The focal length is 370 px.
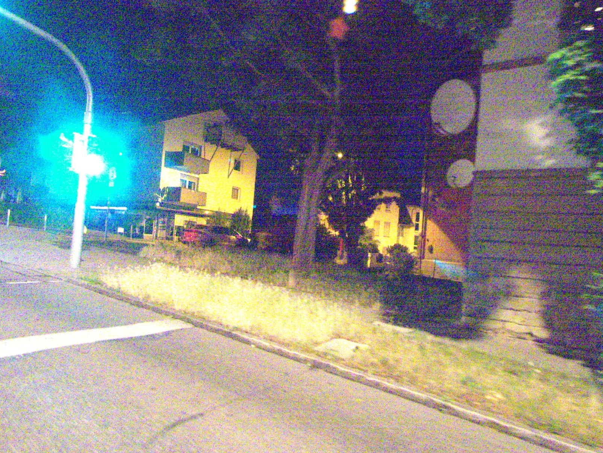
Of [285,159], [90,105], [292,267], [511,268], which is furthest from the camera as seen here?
[285,159]

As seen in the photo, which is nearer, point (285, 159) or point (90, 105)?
point (90, 105)

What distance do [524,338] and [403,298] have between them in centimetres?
352

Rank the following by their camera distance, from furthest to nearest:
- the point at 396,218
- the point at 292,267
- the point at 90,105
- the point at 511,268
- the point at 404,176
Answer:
1. the point at 404,176
2. the point at 396,218
3. the point at 292,267
4. the point at 90,105
5. the point at 511,268

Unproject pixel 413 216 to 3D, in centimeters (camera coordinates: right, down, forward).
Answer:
(1321, -106, 4292)

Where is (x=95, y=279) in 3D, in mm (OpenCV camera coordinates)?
(-4137, 1027, 7731)

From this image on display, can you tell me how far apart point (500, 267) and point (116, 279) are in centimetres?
769

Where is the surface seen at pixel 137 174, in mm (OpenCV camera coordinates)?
(-13448, -4072, 31647)

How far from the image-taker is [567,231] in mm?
6136

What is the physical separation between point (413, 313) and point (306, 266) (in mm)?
4634

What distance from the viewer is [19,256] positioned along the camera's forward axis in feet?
35.1

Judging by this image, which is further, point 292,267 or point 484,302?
point 292,267

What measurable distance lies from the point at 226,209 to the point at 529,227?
1229 inches

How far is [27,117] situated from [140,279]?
22.3m

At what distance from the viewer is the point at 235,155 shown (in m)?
36.4

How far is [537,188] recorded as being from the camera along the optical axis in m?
6.44

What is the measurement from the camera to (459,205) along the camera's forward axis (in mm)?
19386

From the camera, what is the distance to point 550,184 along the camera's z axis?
6.30 metres

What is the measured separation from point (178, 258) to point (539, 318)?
33.9ft

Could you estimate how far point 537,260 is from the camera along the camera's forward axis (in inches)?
250

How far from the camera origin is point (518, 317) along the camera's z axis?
6.40 metres

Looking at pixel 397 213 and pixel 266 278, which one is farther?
pixel 397 213

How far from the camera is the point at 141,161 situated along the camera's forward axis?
31.5 metres
